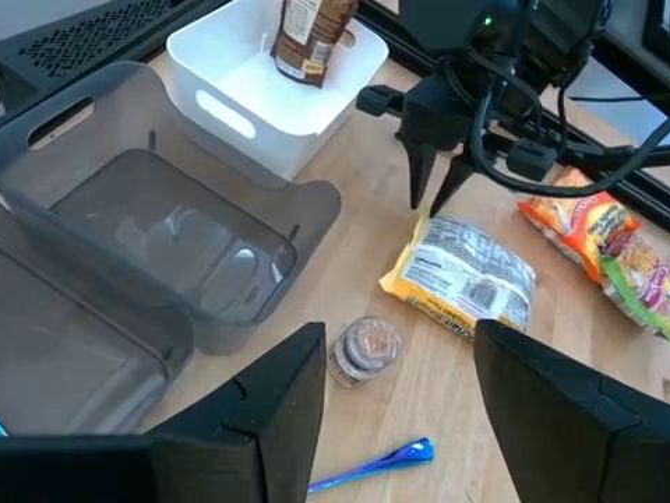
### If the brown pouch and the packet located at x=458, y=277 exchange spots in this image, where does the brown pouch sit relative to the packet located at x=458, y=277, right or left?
right

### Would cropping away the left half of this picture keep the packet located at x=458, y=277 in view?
yes

